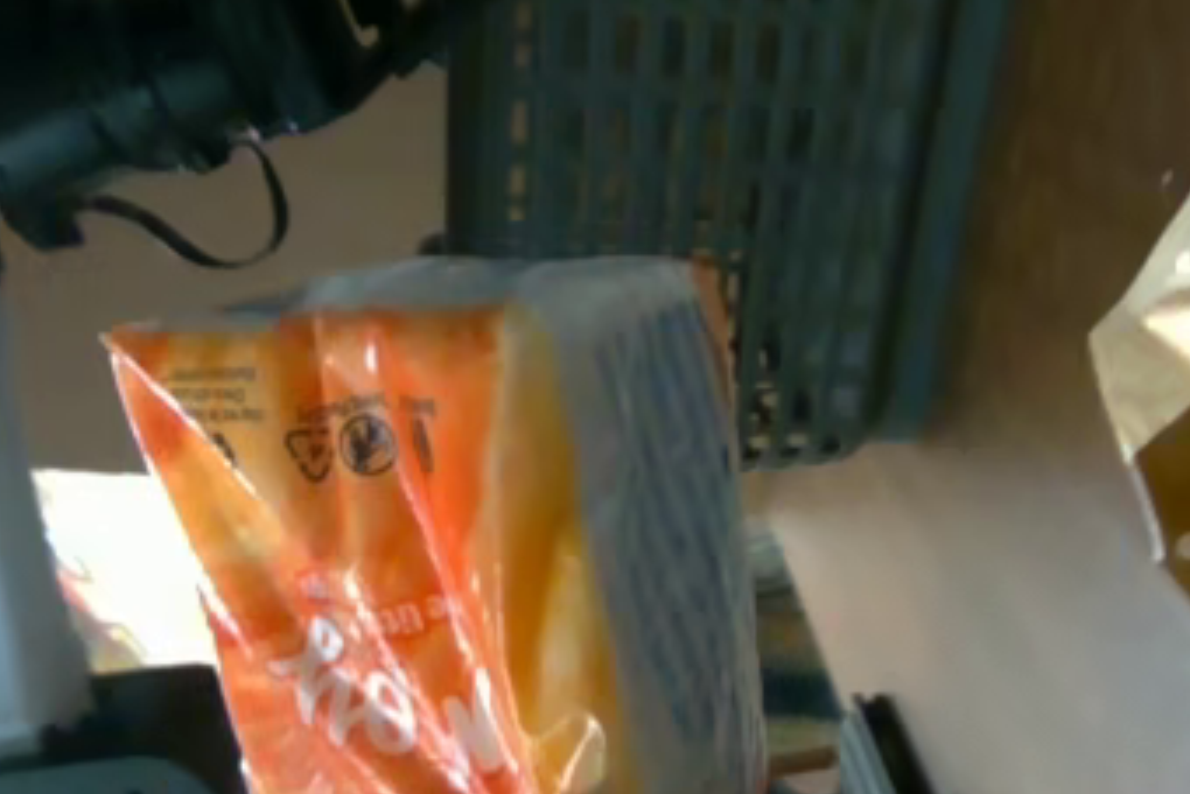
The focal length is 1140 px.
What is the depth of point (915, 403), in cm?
63.9
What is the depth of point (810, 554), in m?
0.88
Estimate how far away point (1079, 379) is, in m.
0.48
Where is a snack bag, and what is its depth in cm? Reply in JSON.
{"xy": [442, 449], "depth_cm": 9.2}
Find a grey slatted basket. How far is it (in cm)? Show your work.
Location: (722, 82)
Endpoints: (449, 174), (971, 174)
Span in pixels = 971 - 449 = 522 px
Actual span ~ 26.9 cm
Depth = focal length * actual span / span in pixels = 1140 * 26.9 / 522 = 58.7 cm
